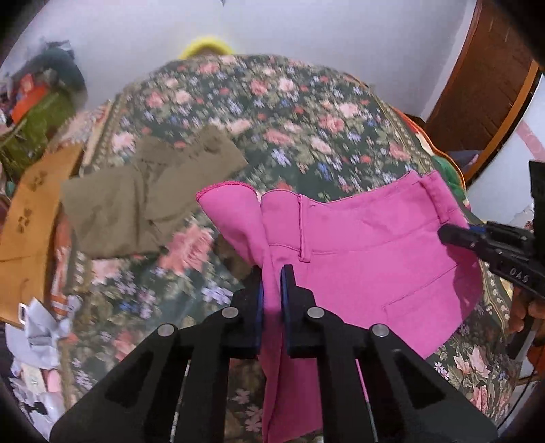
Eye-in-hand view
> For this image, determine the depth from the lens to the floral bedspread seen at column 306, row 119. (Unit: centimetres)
39.6 cm
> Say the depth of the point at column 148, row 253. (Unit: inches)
10.4 in
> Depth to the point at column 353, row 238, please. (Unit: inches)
6.4 in
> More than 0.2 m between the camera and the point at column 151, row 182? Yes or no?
yes
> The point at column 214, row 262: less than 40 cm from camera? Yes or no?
yes
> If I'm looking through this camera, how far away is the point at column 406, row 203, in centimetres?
18.3 cm
